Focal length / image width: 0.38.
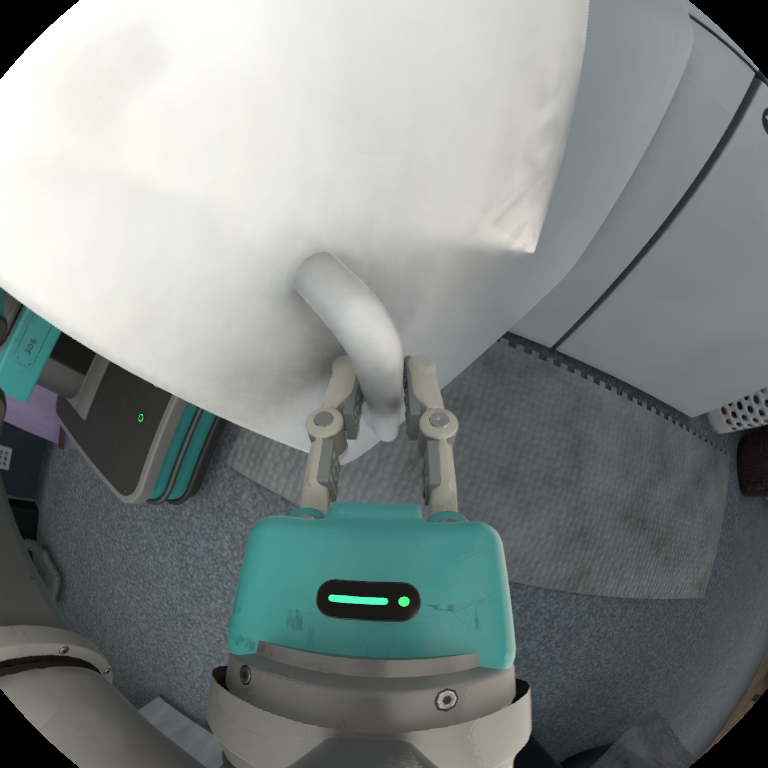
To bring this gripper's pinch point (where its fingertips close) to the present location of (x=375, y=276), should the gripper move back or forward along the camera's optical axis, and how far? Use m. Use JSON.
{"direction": "back", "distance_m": 0.025}

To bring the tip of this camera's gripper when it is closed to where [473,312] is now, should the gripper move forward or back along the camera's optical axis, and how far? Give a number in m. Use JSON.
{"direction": "forward", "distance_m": 0.095}

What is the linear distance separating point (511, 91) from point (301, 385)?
135 mm

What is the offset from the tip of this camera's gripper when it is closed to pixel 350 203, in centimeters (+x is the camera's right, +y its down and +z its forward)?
(-0.8, -4.5, -5.7)

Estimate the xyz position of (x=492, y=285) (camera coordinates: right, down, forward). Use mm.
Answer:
(78, -71, 194)

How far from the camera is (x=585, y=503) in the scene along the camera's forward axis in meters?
0.621

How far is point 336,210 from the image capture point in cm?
6.2

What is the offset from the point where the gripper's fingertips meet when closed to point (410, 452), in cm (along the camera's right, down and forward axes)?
(6.3, 16.3, 57.2)

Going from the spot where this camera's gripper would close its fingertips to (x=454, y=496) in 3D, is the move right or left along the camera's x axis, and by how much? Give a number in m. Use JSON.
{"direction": "right", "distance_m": 0.020}

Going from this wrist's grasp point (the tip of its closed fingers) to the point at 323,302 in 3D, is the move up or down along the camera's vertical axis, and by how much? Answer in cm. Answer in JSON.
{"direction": "up", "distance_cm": 2.0}

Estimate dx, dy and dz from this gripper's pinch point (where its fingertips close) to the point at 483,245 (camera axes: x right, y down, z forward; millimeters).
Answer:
(50, -71, 12)

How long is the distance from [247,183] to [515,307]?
0.346 meters

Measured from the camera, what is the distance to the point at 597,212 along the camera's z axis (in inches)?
10.13

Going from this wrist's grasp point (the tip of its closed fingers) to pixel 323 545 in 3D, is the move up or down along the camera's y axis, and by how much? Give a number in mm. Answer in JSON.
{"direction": "down", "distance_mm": 31}

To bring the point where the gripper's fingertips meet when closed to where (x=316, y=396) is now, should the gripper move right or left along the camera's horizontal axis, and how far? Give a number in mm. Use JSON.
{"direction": "left", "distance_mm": 32}

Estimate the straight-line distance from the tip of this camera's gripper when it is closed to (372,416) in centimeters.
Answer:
1.6

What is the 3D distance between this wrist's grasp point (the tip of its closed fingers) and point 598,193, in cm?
30.0

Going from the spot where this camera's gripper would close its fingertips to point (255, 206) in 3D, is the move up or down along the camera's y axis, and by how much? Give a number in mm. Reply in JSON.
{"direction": "up", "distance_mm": 36}

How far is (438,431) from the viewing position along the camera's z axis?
91mm

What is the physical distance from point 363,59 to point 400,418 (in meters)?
0.344
